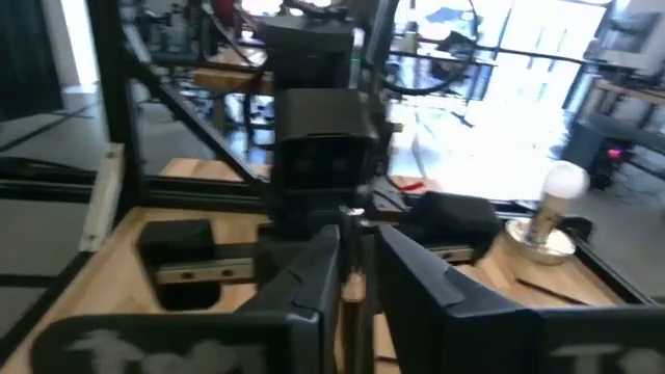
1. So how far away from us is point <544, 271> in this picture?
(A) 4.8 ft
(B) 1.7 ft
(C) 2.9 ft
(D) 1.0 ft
B
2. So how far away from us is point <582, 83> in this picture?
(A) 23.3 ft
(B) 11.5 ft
B
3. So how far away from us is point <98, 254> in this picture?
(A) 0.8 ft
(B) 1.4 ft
B
